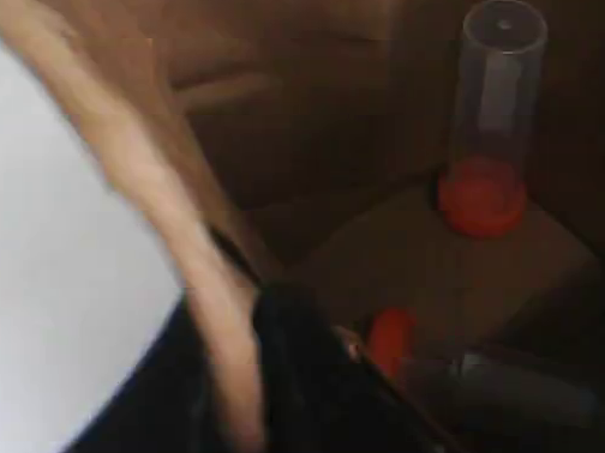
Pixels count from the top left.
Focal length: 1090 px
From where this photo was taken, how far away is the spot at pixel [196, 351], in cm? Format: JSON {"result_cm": 9.9}
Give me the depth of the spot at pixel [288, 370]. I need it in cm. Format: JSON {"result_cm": 9.7}
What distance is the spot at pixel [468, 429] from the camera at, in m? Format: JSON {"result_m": 0.391}
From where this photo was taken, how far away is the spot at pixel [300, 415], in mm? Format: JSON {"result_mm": 89}
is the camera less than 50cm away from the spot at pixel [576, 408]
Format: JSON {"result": true}
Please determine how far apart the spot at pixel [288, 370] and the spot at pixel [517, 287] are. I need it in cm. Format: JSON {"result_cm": 32.1}
